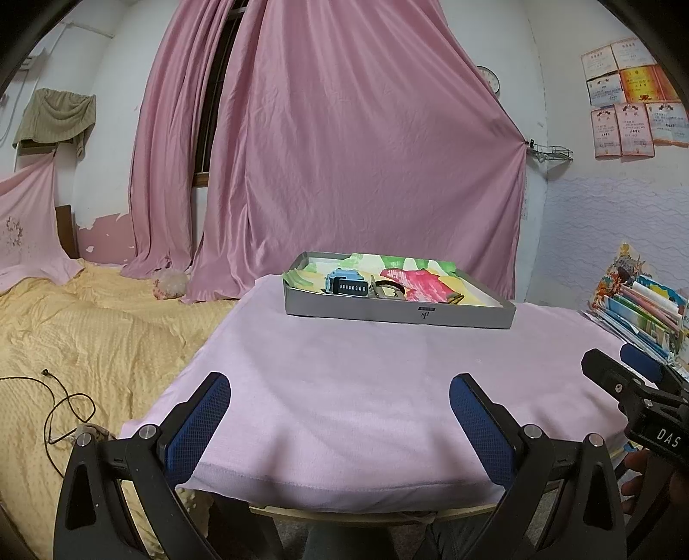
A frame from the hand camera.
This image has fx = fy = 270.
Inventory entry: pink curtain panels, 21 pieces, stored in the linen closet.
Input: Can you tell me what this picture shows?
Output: Black grippers with blue pads are in front of a cloth-covered table holding a shallow grey box of colorful items, in a room with a bed and large pink curtains.
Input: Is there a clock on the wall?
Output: Yes, there is.
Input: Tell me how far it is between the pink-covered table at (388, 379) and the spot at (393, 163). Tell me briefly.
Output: approx 110.6 centimetres
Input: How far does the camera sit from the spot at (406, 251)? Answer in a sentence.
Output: It's roughly 117.5 centimetres from the lens.
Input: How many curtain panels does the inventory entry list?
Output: The inventory entry lists 21 pieces.
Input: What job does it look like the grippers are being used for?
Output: They seem to be getting ready to handle the items in the shallow box on the table.
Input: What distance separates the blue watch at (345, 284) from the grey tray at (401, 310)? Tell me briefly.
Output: Around 7.9 centimetres.
